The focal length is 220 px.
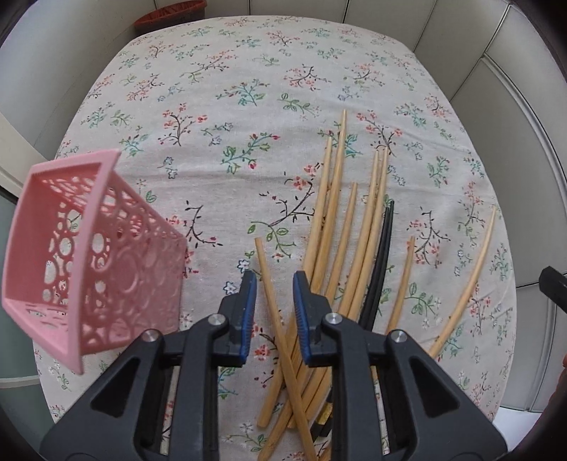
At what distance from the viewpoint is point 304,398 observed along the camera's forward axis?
0.11 m

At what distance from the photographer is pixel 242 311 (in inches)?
3.34

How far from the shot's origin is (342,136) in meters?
0.18

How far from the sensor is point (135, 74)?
20.9 cm

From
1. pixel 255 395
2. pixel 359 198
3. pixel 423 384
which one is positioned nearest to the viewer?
pixel 423 384

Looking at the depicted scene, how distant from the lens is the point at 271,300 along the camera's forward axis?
0.14m

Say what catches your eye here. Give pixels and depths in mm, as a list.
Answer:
- cloth [248,71]: 207 mm
- pink holder [88,254]: 49 mm

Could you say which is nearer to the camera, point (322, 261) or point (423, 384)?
point (423, 384)

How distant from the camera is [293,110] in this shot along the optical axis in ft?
0.62

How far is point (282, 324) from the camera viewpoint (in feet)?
0.43

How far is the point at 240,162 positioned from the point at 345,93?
0.15 meters

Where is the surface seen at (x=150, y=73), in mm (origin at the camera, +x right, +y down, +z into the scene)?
(-167, -205, 208)

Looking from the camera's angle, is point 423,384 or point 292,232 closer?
point 423,384

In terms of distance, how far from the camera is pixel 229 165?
169 mm

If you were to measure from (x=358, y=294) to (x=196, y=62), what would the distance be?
0.31 metres

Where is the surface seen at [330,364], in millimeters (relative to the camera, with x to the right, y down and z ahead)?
(21, 50, 65)

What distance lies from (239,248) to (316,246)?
0.175ft

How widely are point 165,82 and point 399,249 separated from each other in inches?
12.05
